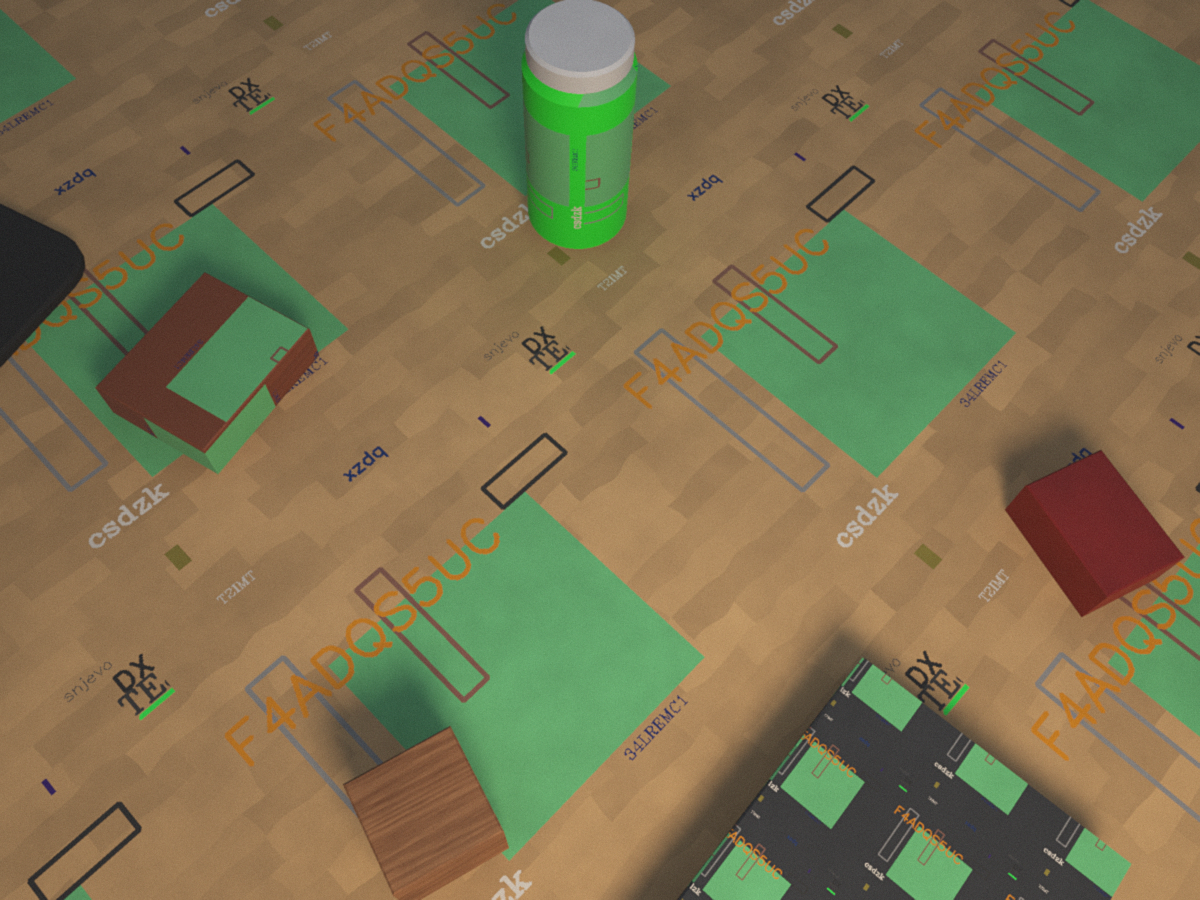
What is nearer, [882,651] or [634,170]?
[882,651]

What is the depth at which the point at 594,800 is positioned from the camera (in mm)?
535

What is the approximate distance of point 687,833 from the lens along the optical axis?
1.737ft

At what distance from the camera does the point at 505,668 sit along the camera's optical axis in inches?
22.23

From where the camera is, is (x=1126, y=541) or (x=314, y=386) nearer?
(x=1126, y=541)

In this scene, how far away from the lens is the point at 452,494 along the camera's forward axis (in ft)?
2.000

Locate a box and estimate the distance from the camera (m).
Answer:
[209,371], 0.608 m

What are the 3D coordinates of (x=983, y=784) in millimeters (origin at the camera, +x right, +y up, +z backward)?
(180, -157, -514)

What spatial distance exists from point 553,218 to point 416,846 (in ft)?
1.210

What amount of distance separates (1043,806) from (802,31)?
54.7 cm

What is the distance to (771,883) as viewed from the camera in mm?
491

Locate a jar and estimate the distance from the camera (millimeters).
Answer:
(578, 121), 587 millimeters

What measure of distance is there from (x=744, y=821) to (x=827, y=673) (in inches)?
3.93

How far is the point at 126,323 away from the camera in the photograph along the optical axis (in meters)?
0.656

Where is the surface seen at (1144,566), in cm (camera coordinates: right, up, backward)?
(28.1, -6.0, -56.5)

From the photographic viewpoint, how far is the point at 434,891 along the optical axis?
0.512 m

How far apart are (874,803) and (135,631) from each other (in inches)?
14.96

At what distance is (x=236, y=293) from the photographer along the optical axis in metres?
0.633

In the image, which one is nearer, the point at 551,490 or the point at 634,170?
the point at 551,490
